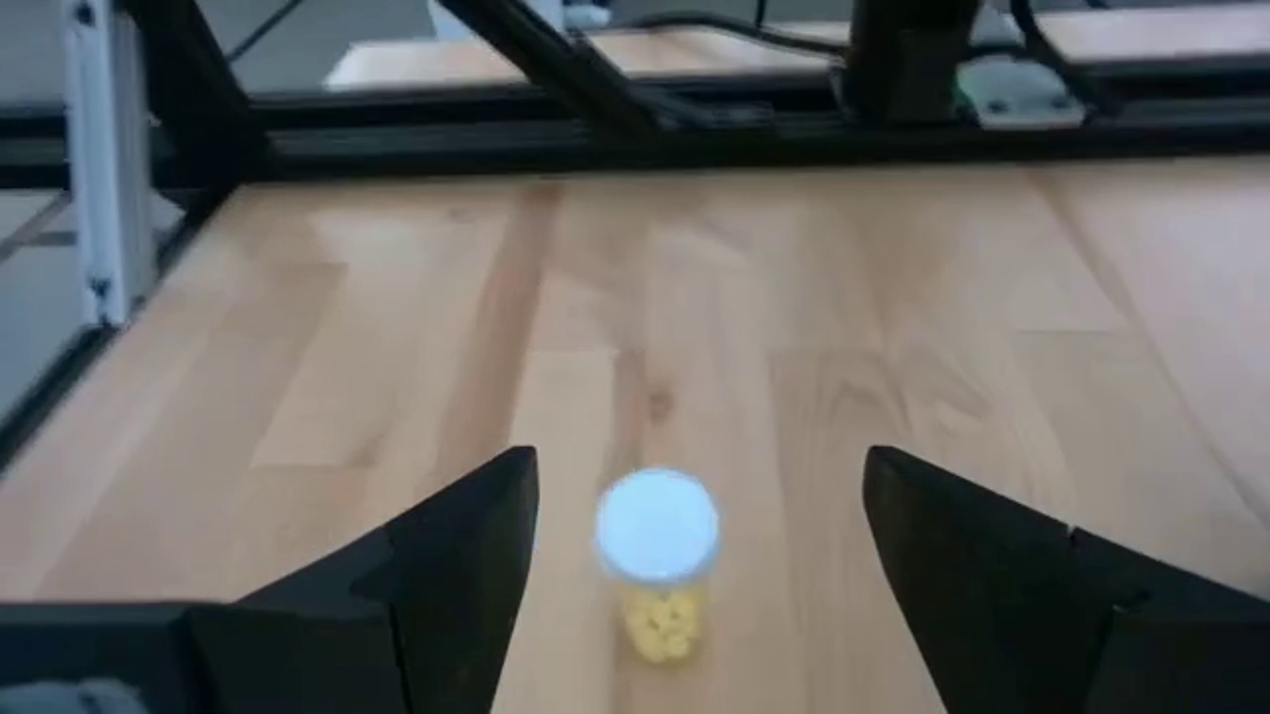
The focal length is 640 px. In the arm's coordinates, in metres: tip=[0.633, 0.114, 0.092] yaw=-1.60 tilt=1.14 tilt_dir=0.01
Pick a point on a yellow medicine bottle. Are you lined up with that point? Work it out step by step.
Yellow medicine bottle: at (659, 514)
Where the gripper would land if lowered straight down: (702, 553)
Offset right in the picture ~ -0.009 m
Offset up in the picture ~ 0.009 m
Picture right, in the arm's axes = (cos(yaw), sin(yaw)) = (cos(-1.60), sin(-1.60)) = (-0.029, -1.000)
Picture up, in the arm's axes = (-sin(yaw), cos(yaw)) = (1.000, -0.029)
Move = offset right * picture right + offset up * picture up = -0.009 * (-0.029, -1.000) + 0.009 * (1.000, -0.029) = (0.009, 0.009) m
Goal = tip + move = (0.633, 0.114) + (0.009, 0.009) = (0.642, 0.123) m
Length of the move = sqrt(0.009**2 + 0.009**2) = 0.013 m
Lined up (within 0.02 m)? 0.013 < 0.02, so yes
